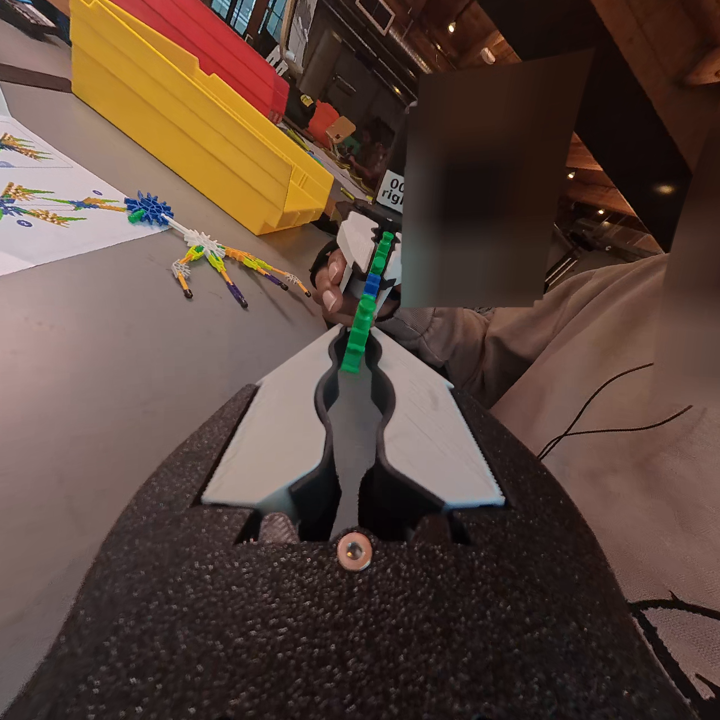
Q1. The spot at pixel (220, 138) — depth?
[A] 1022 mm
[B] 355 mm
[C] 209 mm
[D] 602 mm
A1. B

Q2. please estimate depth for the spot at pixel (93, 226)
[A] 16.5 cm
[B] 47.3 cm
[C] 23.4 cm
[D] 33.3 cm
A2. C

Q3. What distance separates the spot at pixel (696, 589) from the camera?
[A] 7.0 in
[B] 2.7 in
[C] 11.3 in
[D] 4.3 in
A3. A

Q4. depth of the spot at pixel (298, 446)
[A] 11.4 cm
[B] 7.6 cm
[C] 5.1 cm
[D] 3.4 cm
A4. B

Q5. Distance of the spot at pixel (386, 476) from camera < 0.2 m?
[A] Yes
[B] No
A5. A

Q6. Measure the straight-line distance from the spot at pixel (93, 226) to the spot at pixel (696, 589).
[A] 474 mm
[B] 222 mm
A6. A

